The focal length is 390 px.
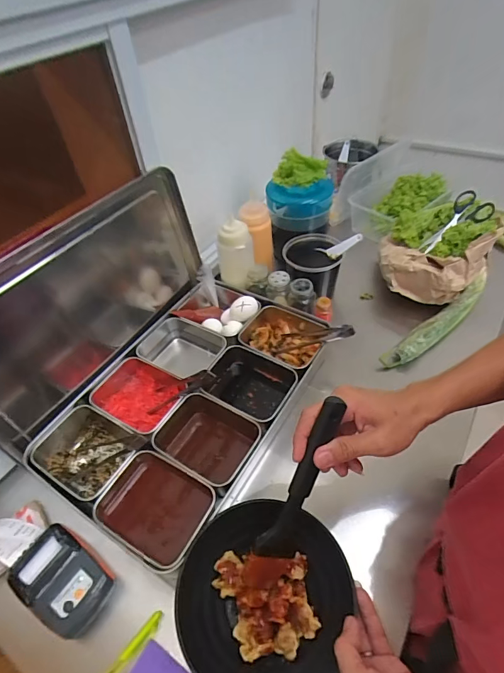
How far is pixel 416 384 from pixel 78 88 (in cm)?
61.3

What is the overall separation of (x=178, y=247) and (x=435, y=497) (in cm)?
60.6

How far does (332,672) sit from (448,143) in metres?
1.64

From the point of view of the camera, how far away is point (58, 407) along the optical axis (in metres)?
0.60

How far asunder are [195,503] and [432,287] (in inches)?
20.99

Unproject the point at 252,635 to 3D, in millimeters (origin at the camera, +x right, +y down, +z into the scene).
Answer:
(1, 312, 410)

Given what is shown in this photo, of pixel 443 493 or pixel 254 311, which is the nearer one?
pixel 443 493

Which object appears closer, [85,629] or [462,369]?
[462,369]

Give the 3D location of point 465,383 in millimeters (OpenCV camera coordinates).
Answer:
(217, 47, 394)

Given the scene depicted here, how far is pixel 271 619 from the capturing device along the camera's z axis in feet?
1.37

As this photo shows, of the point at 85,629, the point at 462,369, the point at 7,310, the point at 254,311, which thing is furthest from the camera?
the point at 7,310

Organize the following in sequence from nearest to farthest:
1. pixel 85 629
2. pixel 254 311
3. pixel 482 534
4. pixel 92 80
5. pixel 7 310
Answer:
pixel 482 534 → pixel 85 629 → pixel 92 80 → pixel 254 311 → pixel 7 310

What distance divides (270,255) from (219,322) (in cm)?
16.8

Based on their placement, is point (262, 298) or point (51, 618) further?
point (262, 298)

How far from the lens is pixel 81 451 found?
0.60 meters

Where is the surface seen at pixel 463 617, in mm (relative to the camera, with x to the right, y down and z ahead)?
(161, 213, 298)

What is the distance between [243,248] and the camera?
27.32 inches

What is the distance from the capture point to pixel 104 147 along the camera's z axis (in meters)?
0.67

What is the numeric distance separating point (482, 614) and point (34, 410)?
69.2 centimetres

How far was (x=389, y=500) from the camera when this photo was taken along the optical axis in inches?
23.42

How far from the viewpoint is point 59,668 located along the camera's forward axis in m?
0.49

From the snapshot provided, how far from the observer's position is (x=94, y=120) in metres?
0.62

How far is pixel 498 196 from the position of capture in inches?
56.89
